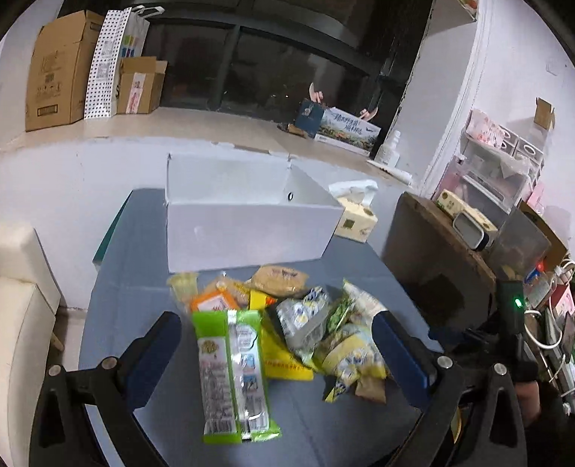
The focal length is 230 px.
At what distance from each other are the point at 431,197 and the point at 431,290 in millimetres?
695

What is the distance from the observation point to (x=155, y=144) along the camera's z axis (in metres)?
0.43

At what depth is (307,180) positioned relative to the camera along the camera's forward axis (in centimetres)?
48.8

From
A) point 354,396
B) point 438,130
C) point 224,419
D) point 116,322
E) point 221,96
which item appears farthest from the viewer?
point 221,96

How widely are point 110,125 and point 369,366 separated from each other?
77.8 cm

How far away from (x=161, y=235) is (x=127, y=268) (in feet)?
0.33

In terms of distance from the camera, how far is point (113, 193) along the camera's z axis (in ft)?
1.47

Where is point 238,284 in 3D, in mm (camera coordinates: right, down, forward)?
(-70, 73, 317)

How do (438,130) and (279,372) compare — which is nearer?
(279,372)

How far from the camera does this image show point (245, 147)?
1.689ft

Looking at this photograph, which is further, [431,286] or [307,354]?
[431,286]

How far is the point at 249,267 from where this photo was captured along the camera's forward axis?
378 millimetres

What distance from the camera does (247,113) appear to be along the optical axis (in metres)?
0.96

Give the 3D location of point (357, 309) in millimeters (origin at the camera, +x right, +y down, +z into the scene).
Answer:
(102, 108, 312)

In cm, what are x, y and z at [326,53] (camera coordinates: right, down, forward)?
(19.0, -84.8, 83.3)

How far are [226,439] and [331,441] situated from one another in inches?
4.76

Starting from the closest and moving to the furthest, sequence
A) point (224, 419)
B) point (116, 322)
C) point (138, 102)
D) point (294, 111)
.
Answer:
point (224, 419) < point (116, 322) < point (138, 102) < point (294, 111)

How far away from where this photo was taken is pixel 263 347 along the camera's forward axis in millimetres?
242

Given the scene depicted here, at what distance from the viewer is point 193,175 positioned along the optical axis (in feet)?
1.43

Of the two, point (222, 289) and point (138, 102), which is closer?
point (222, 289)

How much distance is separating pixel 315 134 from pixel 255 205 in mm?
680

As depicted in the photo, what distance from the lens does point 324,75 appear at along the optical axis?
3.042ft

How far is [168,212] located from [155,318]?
5.38 inches
